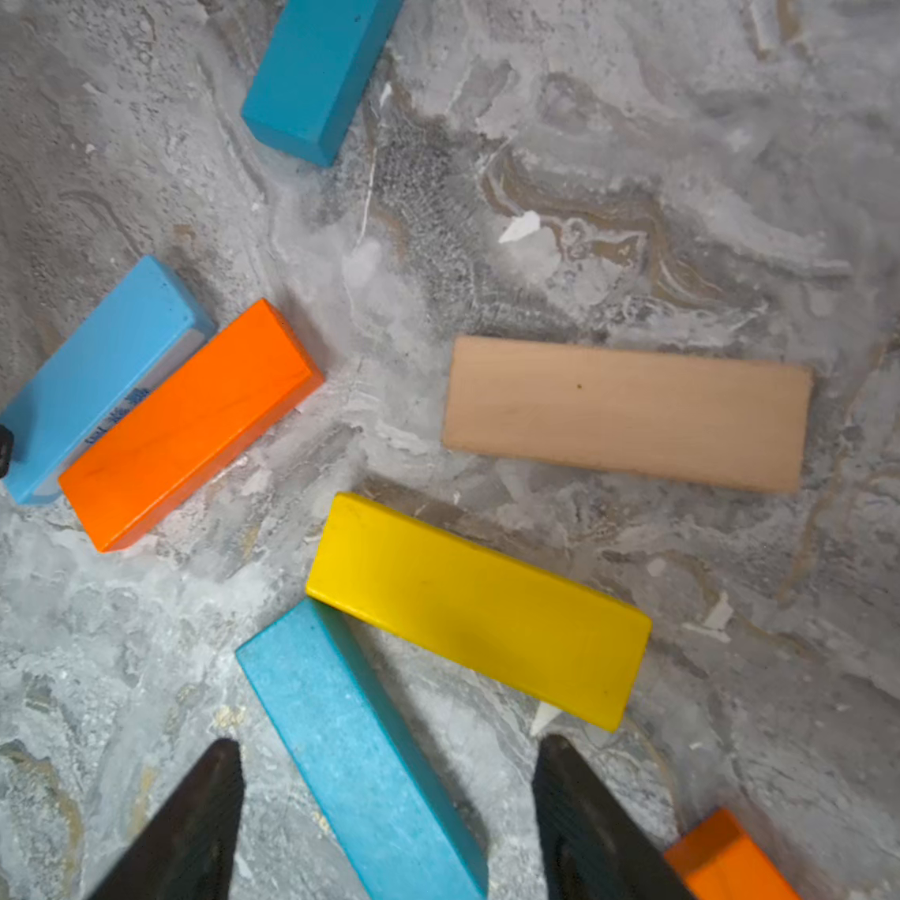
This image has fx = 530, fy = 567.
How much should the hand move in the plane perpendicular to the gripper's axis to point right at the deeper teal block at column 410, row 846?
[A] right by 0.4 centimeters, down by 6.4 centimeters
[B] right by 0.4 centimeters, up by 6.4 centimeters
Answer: A
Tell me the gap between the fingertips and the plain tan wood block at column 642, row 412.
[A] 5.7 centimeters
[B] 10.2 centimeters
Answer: B
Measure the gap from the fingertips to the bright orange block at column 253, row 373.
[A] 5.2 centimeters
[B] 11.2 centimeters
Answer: B
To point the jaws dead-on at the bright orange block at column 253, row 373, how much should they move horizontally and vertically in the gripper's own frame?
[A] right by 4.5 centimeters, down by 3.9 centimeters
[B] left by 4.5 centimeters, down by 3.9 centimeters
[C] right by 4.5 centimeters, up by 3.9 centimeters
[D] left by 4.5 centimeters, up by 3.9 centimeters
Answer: D
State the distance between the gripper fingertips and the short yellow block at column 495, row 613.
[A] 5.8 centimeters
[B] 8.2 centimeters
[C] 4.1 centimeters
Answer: A
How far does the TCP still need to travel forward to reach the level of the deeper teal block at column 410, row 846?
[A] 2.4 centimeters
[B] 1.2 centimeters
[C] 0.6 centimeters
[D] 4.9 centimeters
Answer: A
